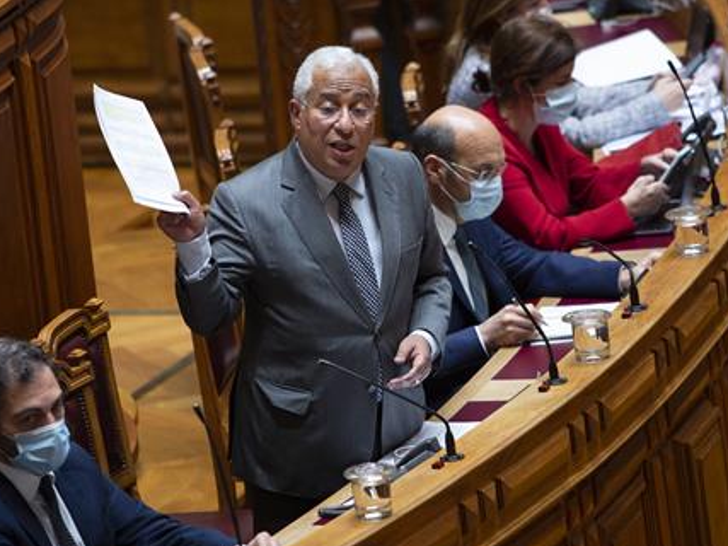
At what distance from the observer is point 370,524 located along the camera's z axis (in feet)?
23.1

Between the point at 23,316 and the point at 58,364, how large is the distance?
66 cm

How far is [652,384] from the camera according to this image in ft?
27.5

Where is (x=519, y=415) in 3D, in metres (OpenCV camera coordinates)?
(0.26, 0.24, 7.70)

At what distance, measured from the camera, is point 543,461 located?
7658mm

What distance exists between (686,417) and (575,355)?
662 millimetres

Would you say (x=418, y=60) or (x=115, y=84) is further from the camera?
(x=115, y=84)

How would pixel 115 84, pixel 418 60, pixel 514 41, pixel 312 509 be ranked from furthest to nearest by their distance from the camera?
pixel 115 84
pixel 418 60
pixel 514 41
pixel 312 509

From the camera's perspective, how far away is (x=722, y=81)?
463 inches

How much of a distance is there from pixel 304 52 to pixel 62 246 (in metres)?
4.43

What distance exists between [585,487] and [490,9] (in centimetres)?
381

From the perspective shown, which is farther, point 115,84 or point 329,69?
point 115,84

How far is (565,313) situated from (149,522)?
55.7 inches

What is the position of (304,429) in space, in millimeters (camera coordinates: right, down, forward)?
(-113, 296, 8739)

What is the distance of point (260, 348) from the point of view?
879 centimetres

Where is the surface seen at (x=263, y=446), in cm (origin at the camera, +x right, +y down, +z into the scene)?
(-19, 33, 882)

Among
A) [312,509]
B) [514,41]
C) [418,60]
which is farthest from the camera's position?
[418,60]

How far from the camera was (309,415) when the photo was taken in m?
8.72

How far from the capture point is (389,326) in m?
8.81

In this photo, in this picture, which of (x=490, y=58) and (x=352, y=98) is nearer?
(x=352, y=98)

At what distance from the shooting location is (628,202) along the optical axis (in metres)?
10.3

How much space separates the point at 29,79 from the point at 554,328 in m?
1.36

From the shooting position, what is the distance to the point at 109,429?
31.5 feet
